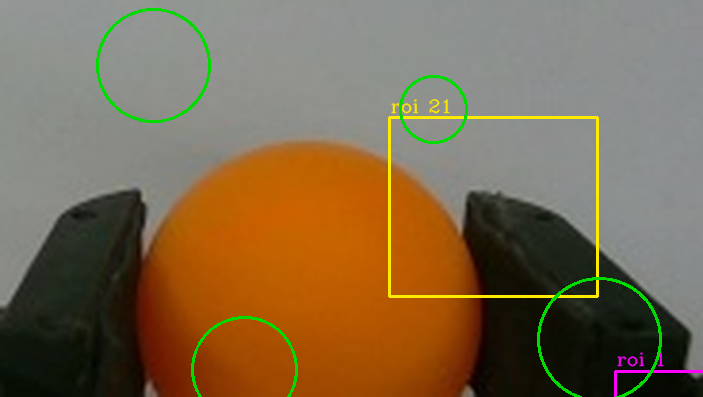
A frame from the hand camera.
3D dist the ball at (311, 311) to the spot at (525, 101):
10.1 centimeters
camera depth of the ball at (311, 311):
7.8 centimeters
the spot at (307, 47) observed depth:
16.4 centimeters
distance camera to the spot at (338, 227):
8.1 centimeters
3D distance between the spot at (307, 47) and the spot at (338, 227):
9.0 centimeters
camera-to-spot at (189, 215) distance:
8.3 centimeters
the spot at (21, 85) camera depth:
14.8 centimeters
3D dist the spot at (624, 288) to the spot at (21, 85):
11.3 centimeters
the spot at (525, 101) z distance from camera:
16.8 centimeters
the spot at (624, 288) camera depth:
7.9 centimeters
